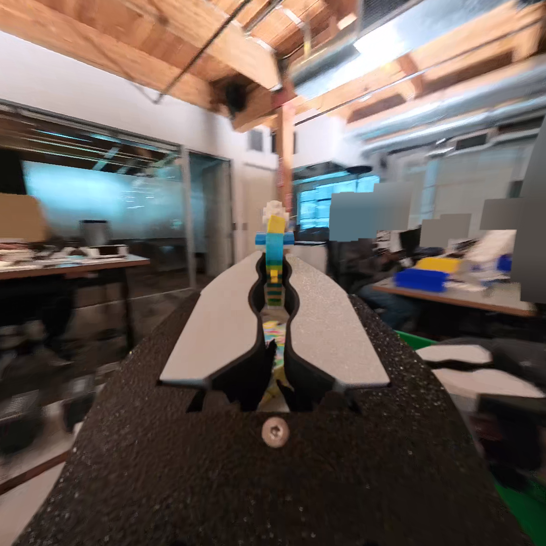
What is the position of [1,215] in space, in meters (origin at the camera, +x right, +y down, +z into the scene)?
(-1.283, -0.272, 1.084)

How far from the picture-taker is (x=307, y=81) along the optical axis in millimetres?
2460

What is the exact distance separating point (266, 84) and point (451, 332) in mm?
3716

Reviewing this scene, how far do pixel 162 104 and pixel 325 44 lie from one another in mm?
2522

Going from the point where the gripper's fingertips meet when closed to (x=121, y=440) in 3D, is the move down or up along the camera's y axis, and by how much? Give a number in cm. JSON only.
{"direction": "down", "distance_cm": 4.7}

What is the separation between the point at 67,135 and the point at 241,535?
4.20m

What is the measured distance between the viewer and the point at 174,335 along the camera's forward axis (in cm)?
7.6

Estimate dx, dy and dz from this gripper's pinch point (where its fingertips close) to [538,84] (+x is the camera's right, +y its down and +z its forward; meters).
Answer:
(3.366, -2.389, 2.764)

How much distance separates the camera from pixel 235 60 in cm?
279.0

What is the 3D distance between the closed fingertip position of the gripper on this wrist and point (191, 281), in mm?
4289

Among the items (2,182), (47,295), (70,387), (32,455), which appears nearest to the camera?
(32,455)

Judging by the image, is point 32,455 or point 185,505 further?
point 32,455

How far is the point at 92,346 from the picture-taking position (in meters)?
2.12

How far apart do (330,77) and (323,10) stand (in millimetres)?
901

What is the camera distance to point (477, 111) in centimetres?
371.1

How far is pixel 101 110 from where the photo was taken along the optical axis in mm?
2972

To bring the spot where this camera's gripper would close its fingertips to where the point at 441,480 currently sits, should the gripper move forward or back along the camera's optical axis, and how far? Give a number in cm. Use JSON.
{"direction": "back", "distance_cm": 10.1}

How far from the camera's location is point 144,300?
3.50 meters

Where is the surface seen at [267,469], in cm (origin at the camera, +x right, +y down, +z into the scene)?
(-0.1, 3.8, 4.4)

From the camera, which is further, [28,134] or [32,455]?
[28,134]

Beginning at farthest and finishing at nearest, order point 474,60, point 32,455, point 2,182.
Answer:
point 474,60 > point 2,182 > point 32,455

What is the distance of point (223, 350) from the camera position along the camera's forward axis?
0.07 meters

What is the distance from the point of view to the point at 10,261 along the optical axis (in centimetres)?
130.7

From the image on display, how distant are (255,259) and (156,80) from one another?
14.779 ft

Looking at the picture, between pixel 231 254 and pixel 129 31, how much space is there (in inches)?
132.71

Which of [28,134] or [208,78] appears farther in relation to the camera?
[208,78]

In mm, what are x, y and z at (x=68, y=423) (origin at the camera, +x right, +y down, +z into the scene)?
(-353, 260, 396)
